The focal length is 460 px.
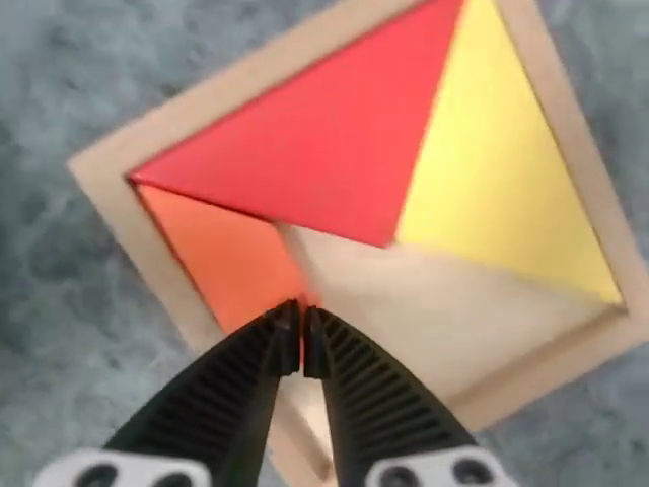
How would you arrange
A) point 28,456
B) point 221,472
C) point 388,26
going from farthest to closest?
point 28,456 → point 388,26 → point 221,472

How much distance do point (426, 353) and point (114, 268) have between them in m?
0.091

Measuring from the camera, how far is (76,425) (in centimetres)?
13.3

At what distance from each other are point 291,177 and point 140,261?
0.148 feet

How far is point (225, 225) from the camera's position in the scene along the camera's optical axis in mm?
120

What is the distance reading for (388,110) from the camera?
0.381ft

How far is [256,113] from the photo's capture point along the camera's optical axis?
11.5 cm

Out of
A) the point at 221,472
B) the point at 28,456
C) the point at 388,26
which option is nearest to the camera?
the point at 221,472

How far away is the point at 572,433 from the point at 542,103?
0.340 ft

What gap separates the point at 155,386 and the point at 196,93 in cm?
8.2

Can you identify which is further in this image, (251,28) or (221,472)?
(251,28)

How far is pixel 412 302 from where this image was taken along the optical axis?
13.2 centimetres

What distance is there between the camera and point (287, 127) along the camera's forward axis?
115mm

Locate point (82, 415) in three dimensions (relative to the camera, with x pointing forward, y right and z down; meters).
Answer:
(0.132, -0.068, 0.051)

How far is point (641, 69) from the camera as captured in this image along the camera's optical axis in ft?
0.414

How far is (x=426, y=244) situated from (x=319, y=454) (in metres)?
0.070

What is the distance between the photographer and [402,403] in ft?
0.293

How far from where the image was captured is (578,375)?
0.447ft

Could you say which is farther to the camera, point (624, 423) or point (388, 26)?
point (624, 423)

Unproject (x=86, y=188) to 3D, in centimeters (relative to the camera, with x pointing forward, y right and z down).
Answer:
(11.6, -5.8, -1.2)

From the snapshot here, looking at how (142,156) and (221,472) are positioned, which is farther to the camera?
(142,156)

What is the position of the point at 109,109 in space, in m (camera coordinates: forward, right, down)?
(0.119, -0.054, -0.033)

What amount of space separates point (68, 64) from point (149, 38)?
2.1 centimetres
